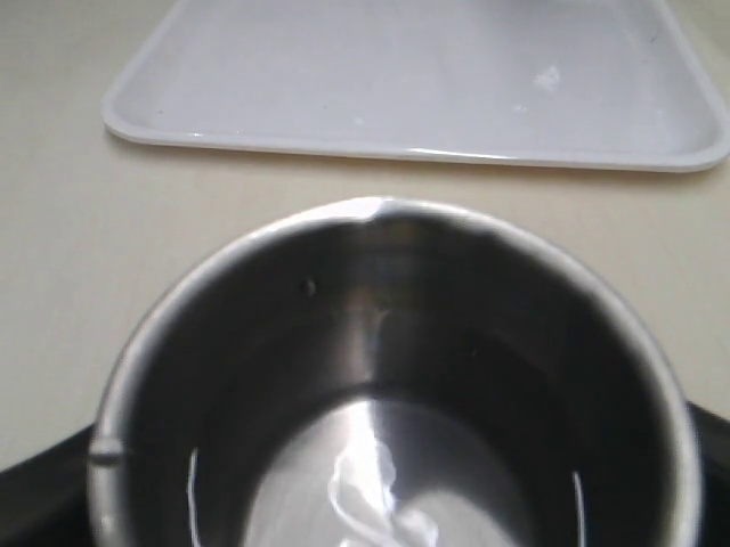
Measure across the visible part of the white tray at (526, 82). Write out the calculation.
Real span ≈ 26.7 cm
Opposite edges: (113, 85), (712, 85)
Span in the image = 712 - 113 = 599 px
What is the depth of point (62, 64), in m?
0.286
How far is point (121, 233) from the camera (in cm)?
20.6
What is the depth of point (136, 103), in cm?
25.2
